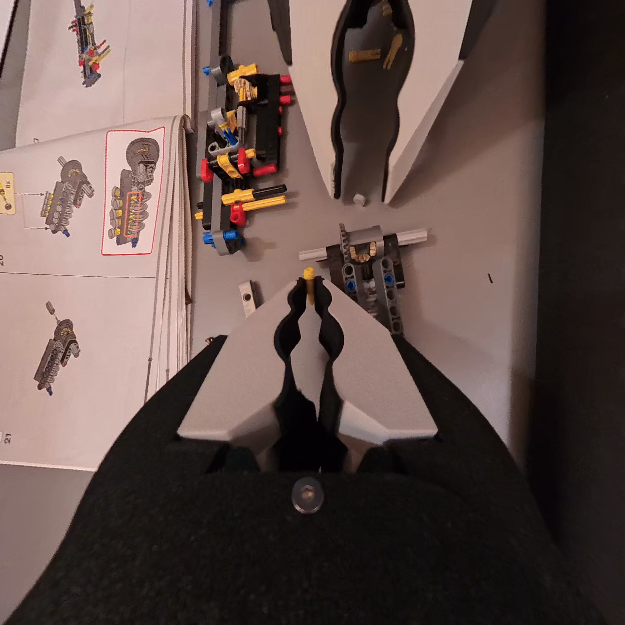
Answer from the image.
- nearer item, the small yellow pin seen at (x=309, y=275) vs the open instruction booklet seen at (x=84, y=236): the small yellow pin
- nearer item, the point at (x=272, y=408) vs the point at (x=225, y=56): the point at (x=272, y=408)
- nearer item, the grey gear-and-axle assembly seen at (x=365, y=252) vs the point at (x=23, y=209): the grey gear-and-axle assembly seen at (x=365, y=252)
